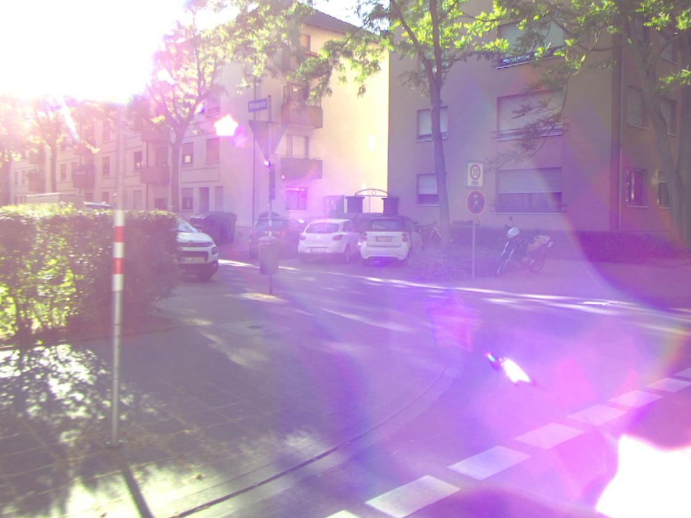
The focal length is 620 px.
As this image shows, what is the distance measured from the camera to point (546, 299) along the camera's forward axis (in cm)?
1127

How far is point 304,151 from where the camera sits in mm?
34664

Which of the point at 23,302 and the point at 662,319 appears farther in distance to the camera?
the point at 662,319

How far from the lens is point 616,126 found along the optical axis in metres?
21.5

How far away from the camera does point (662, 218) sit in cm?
2443

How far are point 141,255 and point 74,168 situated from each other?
48105 mm

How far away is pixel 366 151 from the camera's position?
124ft

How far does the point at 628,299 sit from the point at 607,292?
1620 mm

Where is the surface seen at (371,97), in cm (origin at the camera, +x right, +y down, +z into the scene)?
(157, -966, 3769)

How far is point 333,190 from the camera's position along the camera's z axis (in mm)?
36068

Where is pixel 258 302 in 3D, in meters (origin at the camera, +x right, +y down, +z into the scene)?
(-1.39, 0.65, 9.90)

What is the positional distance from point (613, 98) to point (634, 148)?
2201mm

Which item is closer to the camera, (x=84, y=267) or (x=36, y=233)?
(x=36, y=233)

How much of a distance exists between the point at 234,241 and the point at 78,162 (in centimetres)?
3140

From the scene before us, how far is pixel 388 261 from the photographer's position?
2065 cm

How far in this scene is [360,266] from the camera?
61.3 feet

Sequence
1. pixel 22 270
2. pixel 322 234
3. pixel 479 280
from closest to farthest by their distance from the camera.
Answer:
pixel 22 270, pixel 479 280, pixel 322 234

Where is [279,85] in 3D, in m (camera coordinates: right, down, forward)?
(-3.61, -9.14, 33.06)

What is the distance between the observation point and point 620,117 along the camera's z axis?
21.7 meters

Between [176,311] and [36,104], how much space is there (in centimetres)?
4268

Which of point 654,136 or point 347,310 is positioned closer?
point 347,310

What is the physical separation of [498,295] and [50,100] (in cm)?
4425

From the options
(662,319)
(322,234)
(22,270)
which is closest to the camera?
(22,270)
